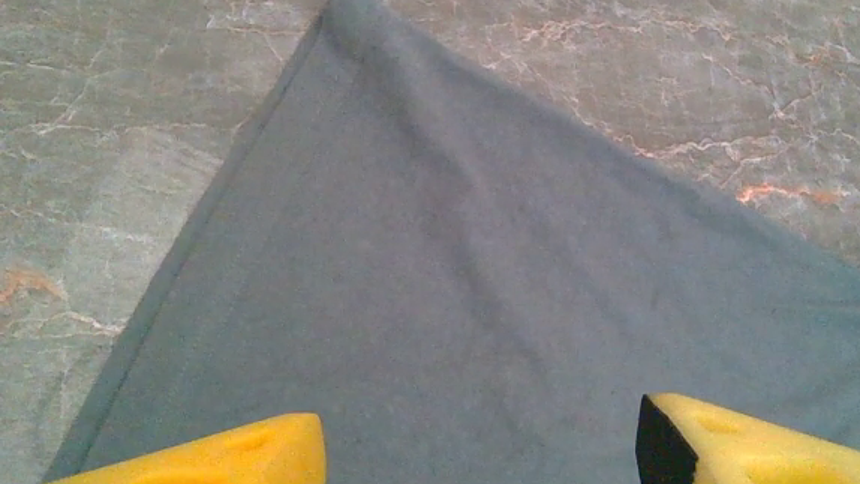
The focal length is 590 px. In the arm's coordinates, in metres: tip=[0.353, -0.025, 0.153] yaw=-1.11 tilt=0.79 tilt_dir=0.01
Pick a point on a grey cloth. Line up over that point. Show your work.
Grey cloth: pixel (417, 259)
Where the gripper would land: (335, 385)
Error right in the image ≈ 0.031 m
Error up in the image ≈ 0.048 m
Image right, in the arm's axes = (cos(yaw), sin(yaw)) = (cos(-1.11), sin(-1.11)) = (0.445, -0.896)
Image up, in the arm's axes = (-sin(yaw), cos(yaw)) = (0.896, 0.445)
Move = error right · image right + error up · image up = 0.031 · (0.445, -0.896) + 0.048 · (0.896, 0.445) = (0.057, -0.006) m
New position = tip + move = (0.353, -0.025) + (0.057, -0.006) = (0.410, -0.031) m
Length of the move = √(0.057² + (-0.006)²) = 0.057 m
Already lined up (within 0.02 m)? 0.057 ≥ 0.02, so no
